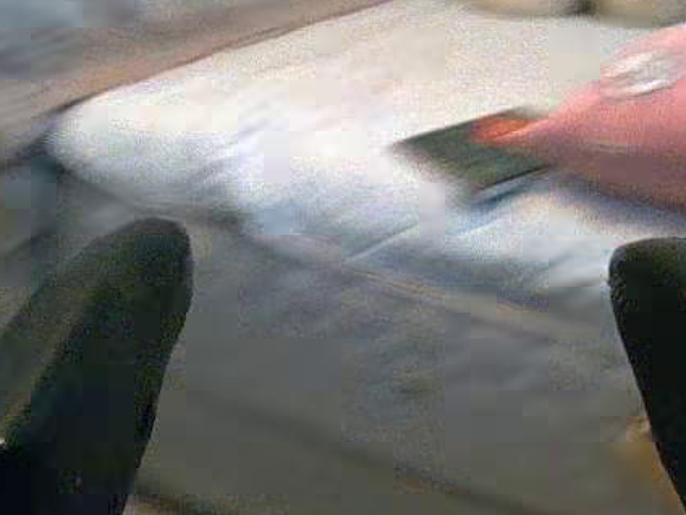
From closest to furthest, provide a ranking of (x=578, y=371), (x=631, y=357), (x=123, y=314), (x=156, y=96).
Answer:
(x=123, y=314)
(x=631, y=357)
(x=578, y=371)
(x=156, y=96)

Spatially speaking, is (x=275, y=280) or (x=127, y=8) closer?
(x=275, y=280)

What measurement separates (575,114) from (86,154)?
0.563 metres

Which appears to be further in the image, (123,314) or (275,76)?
(275,76)

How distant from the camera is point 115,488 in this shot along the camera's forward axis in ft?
0.246

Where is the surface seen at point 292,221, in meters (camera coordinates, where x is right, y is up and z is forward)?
(-0.053, 0.038, 0.680)

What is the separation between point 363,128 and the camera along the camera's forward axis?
28.84 inches

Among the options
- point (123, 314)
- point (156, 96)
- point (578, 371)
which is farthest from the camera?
point (156, 96)

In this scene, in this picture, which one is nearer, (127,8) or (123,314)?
(123,314)

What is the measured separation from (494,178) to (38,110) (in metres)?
0.553

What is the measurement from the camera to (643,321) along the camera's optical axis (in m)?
0.092

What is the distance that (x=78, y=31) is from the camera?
882 mm

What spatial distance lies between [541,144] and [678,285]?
57.7 centimetres

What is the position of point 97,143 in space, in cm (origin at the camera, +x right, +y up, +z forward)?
(-29.8, 13.9, 79.5)

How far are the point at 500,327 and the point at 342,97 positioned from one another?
1.235 ft

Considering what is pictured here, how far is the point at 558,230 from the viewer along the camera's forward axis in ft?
1.923

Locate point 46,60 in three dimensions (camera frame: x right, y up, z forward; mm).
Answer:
(-391, 259, 852)

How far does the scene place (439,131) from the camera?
0.715 metres

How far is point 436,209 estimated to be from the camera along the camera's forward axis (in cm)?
63.0

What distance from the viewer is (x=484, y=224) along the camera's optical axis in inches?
24.06

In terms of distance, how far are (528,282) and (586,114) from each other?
159 millimetres

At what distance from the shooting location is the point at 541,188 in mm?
618
